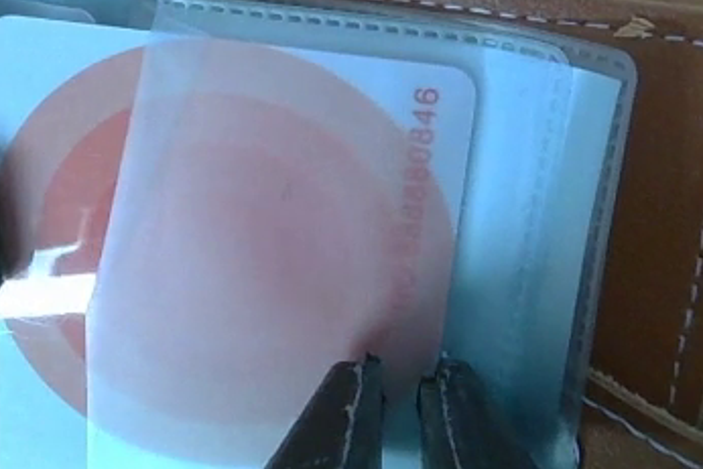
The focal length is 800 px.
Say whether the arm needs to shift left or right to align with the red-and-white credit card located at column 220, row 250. Left.
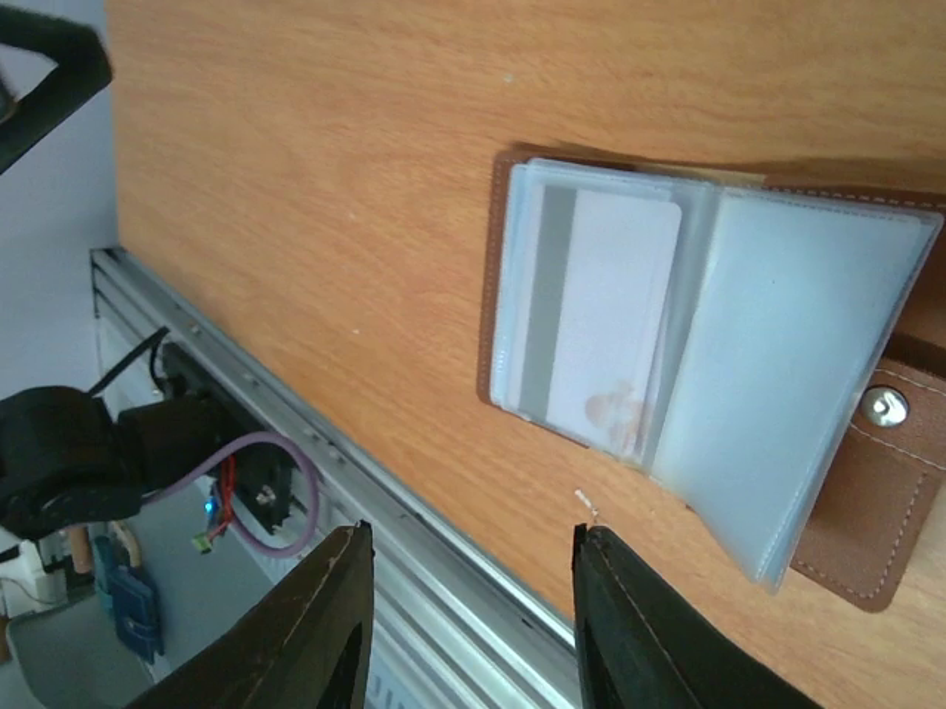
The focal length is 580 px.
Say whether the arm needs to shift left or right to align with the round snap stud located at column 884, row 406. Right.
